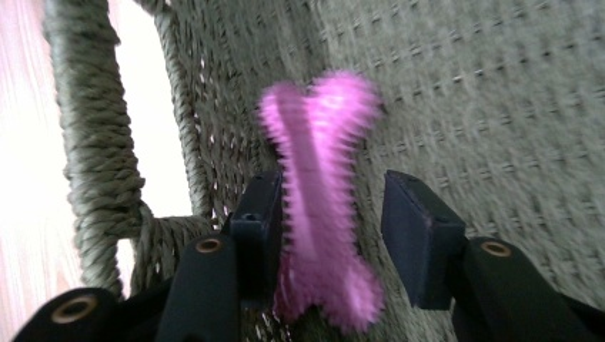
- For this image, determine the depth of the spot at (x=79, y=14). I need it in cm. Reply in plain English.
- Seen from the camera, the spot at (x=79, y=14) lies at a depth of 7.6 cm.
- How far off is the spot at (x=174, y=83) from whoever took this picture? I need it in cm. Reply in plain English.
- Relative to the camera, the spot at (x=174, y=83) sits at a depth of 11.8 cm.
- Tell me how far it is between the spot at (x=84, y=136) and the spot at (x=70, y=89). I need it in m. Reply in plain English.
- In the real scene, the spot at (x=84, y=136) and the spot at (x=70, y=89) are separated by 0.012 m, point to point.
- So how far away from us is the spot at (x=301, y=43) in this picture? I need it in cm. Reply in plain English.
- The estimated depth of the spot at (x=301, y=43) from the camera is 18.1 cm.
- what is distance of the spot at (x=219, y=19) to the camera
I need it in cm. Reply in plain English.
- The spot at (x=219, y=19) sits 18.9 cm from the camera.
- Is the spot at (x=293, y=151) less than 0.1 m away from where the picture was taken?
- No
